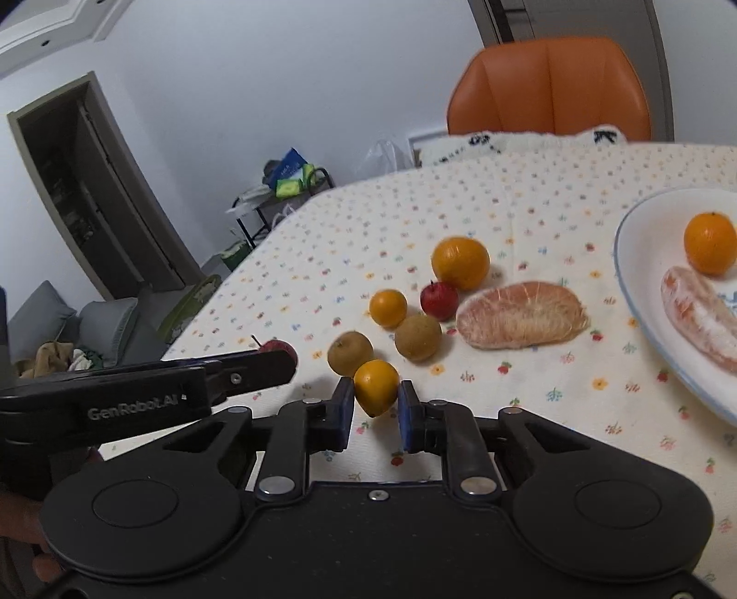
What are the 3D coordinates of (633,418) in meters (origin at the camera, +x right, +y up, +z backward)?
(0.116, -0.052, -0.119)

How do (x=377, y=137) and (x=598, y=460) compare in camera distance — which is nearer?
(x=598, y=460)

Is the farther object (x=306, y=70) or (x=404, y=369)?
(x=306, y=70)

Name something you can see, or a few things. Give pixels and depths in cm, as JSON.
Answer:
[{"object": "white plate", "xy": [645, 295], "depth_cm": 13.9}]

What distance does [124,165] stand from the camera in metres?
1.902

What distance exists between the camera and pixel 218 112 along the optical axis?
170.9cm

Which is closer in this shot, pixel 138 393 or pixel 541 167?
pixel 138 393

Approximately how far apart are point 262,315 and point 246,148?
1.960 metres

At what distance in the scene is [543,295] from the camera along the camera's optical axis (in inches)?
6.84

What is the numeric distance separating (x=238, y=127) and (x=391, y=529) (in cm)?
221.1

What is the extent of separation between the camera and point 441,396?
17.2cm

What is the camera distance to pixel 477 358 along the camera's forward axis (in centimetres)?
18.3

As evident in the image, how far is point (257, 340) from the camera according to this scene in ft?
0.891

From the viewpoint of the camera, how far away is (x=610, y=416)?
12.5cm

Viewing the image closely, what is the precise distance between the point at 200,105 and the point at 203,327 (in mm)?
2100

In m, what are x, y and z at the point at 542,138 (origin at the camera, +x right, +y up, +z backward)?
(0.324, 0.329, -0.573)

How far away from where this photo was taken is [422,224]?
0.329 m

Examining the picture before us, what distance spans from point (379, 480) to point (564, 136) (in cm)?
68.3
